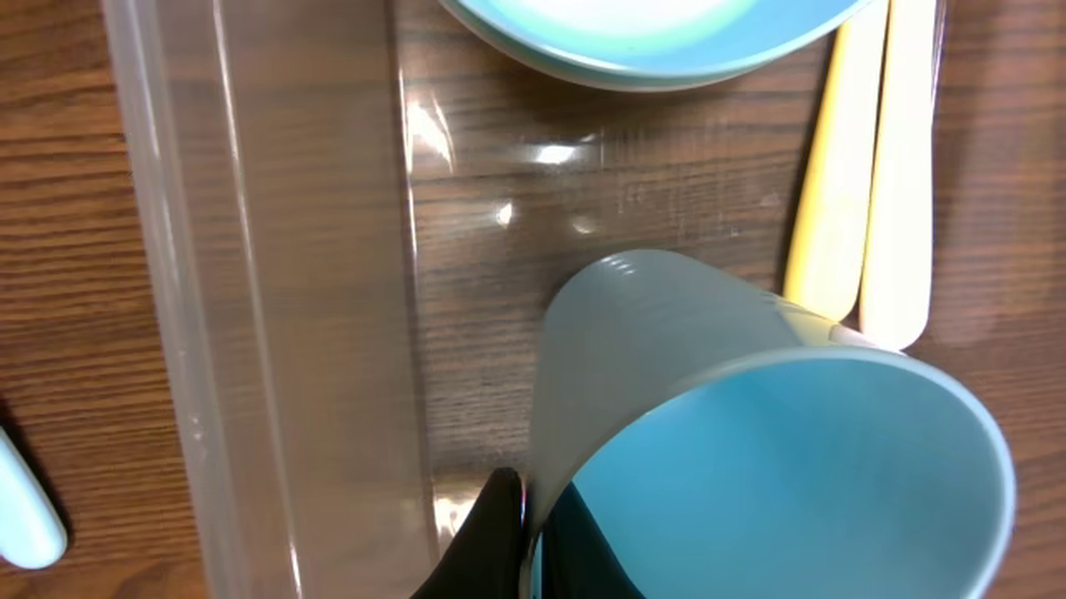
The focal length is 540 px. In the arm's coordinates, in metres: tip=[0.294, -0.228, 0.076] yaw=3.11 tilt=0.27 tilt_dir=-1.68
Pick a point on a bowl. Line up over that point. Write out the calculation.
Bowl: pixel (667, 42)
Where the gripper would land: (526, 358)
Gap right in the picture ≈ 0.035 m
Gap up in the picture ≈ 0.092 m
Picture right, in the arm's axes = (cos(yaw), sin(yaw)) = (cos(3.11), sin(3.11)) = (-1.000, 0.032)
Picture up, in the arm's axes = (-sin(yaw), cos(yaw)) = (-0.032, -1.000)
Move = gap right × picture right + gap up × picture up = 0.035 × (-1.000, 0.032) + 0.092 × (-0.032, -1.000) = (-0.038, -0.091) m
New position = tip + move = (0.294, -0.228) + (-0.038, -0.091) = (0.256, -0.319) m
Length of the move = √((-0.038)² + (-0.091)²) = 0.099 m
Lined up before moving (within 0.02 m)? 0.099 ≥ 0.02, so no
